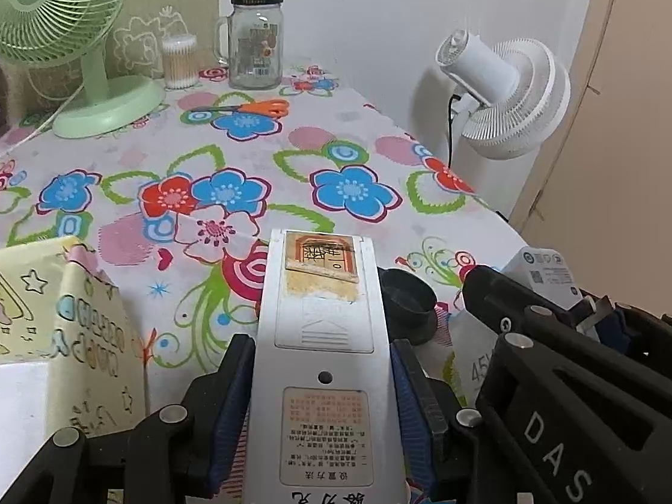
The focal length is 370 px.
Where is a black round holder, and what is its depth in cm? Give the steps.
Position in the image: (407, 302)
Edges: (405, 271), (416, 346)
Size in pixels = √((416 - 405)² + (346 - 271)²) = 76 px
True size ≈ 4.9 cm
Distance from the camera = focal length · true size / size in pixels = 370 · 4.9 / 76 = 23.9 cm
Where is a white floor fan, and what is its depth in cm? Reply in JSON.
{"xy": [507, 94], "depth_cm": 61.7}
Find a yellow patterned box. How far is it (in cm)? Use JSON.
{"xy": [14, 311], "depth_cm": 14.7}
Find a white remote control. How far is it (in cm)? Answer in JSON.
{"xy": [323, 389], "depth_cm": 10.4}
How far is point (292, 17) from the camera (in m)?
0.563
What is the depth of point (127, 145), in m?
0.375
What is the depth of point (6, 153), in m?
0.368
